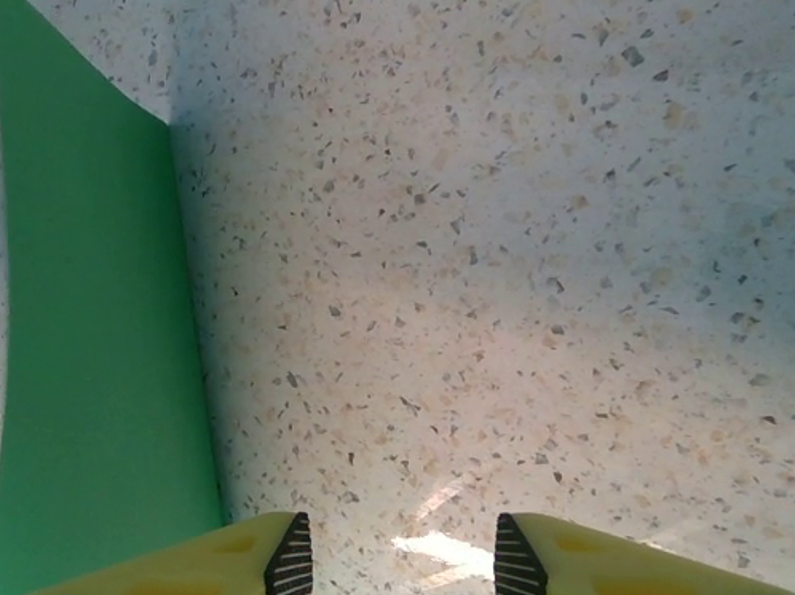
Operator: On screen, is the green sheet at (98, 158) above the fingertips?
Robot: Yes.
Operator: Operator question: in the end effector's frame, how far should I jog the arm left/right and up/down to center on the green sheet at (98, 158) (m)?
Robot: Move 0.082 m to the left and 0.035 m up.
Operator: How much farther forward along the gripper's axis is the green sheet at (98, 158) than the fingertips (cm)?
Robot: About 10.2 cm, forward only.
